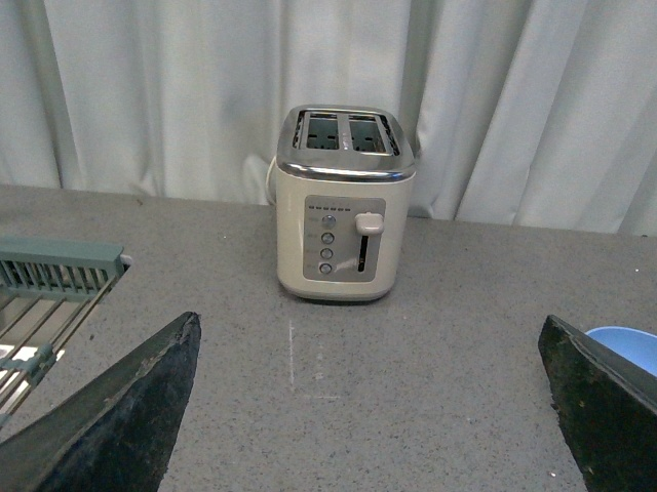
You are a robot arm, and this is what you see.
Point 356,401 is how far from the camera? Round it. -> approximately 40 centimetres
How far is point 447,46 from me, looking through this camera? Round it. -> approximately 55 centimetres
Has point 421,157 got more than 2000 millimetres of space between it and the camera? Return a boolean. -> false
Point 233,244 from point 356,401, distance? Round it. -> approximately 32 centimetres
